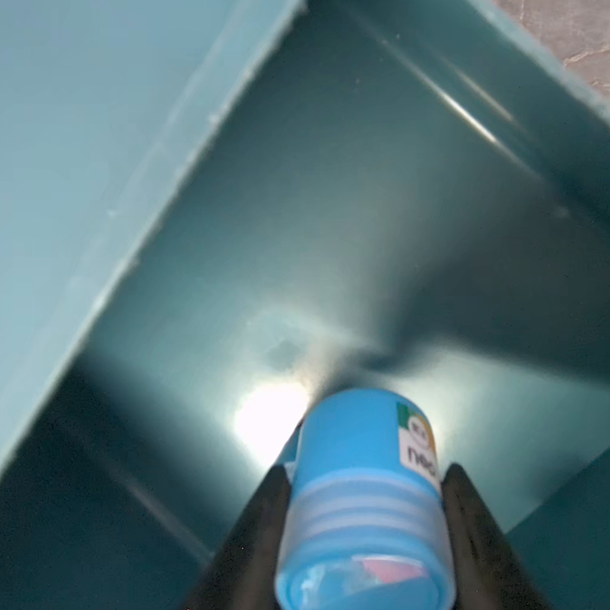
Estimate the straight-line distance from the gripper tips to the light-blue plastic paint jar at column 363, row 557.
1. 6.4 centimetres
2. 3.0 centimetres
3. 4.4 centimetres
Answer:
2
